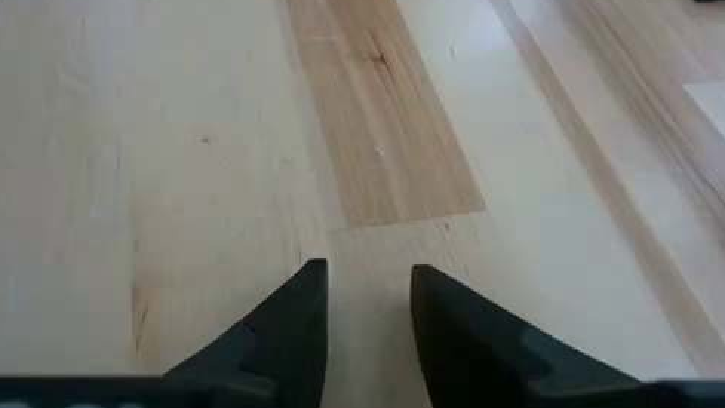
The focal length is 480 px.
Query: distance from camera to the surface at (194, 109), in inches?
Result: 5.8 in.
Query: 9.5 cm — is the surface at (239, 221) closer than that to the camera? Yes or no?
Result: No.
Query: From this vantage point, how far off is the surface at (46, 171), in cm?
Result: 13.0 cm.
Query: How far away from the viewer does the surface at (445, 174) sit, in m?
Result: 0.147 m.
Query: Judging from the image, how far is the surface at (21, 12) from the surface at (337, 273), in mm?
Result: 150 mm.
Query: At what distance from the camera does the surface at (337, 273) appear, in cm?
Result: 12.3 cm.
